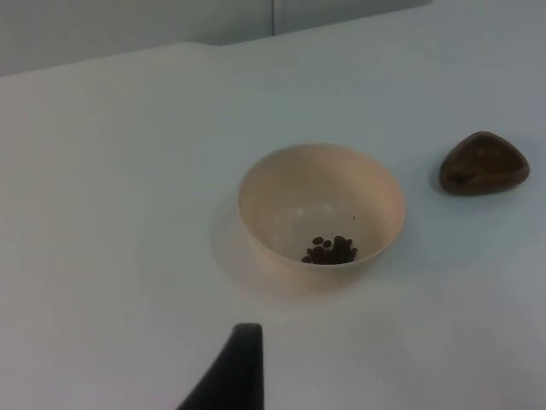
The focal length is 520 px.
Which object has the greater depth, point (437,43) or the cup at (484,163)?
point (437,43)

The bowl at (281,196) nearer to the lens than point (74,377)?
No

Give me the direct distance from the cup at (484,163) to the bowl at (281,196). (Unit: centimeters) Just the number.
22.6

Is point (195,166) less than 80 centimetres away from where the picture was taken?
Yes

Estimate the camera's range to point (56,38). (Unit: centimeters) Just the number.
67.0

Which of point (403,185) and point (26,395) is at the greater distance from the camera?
point (403,185)

